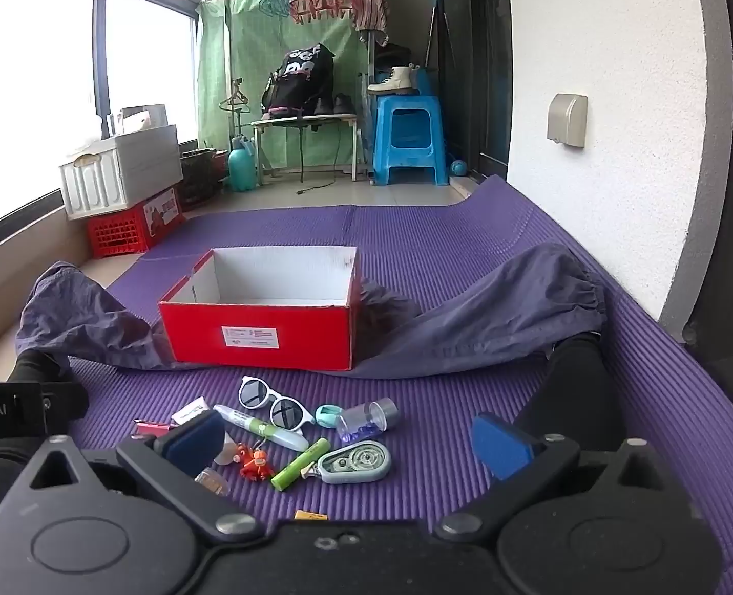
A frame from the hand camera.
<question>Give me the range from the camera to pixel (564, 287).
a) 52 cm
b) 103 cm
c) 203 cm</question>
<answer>a</answer>
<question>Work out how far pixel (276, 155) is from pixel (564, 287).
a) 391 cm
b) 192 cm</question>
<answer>b</answer>
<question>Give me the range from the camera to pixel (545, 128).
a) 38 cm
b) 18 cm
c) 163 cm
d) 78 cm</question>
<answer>d</answer>
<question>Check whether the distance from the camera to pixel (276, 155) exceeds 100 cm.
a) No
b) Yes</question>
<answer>b</answer>
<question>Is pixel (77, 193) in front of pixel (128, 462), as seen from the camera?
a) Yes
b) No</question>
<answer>b</answer>
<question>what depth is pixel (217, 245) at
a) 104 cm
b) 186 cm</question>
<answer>a</answer>
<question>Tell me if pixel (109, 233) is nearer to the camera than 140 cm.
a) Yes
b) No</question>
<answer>a</answer>
